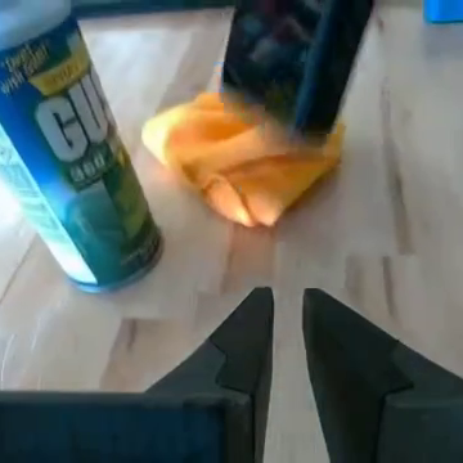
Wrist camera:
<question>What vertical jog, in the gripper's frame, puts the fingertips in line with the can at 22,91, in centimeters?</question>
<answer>5.3 cm up</answer>
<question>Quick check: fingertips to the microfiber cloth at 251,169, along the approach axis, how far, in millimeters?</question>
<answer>approximately 173 mm</answer>
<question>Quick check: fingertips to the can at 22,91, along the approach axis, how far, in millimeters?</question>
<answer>approximately 82 mm</answer>
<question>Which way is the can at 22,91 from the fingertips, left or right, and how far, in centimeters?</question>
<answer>10.2 cm to the left</answer>
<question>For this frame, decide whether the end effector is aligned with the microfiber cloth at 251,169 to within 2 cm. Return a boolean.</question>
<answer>true</answer>
